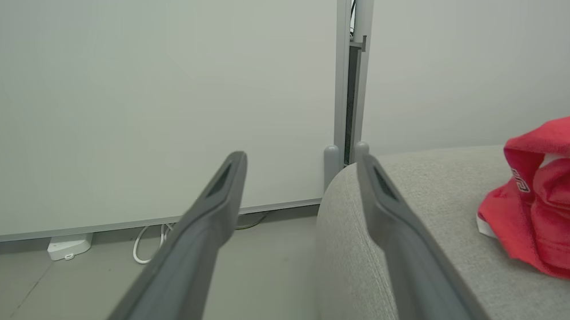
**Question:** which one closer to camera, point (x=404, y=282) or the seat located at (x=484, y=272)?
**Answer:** point (x=404, y=282)

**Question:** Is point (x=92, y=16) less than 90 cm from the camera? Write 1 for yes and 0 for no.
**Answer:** 1

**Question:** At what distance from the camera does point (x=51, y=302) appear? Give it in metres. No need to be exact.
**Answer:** approximately 0.64 m

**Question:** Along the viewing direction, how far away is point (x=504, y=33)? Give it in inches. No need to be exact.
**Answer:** approximately 23 in

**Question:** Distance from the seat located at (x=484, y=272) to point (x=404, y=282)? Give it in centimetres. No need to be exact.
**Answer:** approximately 22 cm

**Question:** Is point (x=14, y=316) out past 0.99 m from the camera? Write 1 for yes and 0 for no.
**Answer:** 0

